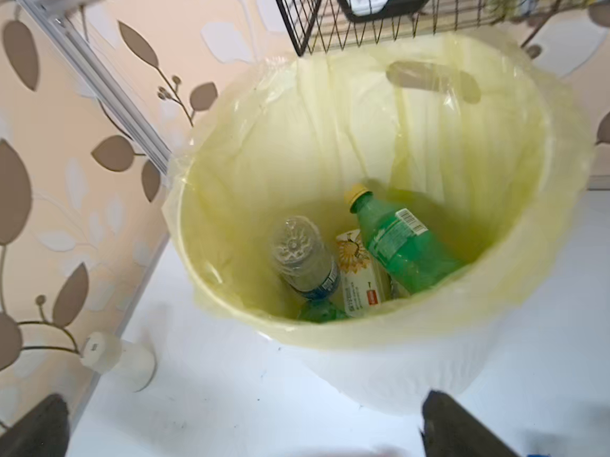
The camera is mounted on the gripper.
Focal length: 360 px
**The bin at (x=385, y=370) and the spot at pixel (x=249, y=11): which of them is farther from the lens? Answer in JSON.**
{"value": "spot at pixel (x=249, y=11)"}

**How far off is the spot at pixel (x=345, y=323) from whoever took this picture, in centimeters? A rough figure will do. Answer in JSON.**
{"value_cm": 19}

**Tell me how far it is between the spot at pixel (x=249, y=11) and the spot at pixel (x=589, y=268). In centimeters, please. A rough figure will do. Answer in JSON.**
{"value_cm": 49}

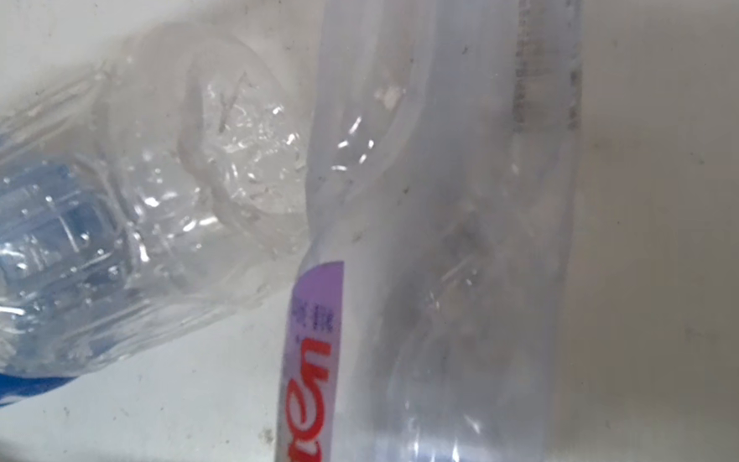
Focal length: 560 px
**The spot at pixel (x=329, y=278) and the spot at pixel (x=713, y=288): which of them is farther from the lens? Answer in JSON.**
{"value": "spot at pixel (x=713, y=288)"}

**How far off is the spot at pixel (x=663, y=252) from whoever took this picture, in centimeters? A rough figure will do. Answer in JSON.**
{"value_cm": 13}

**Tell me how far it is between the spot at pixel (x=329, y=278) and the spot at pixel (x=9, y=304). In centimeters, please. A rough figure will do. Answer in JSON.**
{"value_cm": 7}

